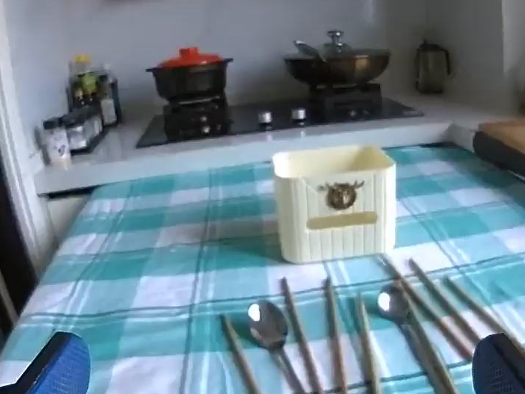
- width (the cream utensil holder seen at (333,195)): 6.2 in.
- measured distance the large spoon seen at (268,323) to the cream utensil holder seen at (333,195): 7.6 in.
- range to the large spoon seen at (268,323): 19.0 in.
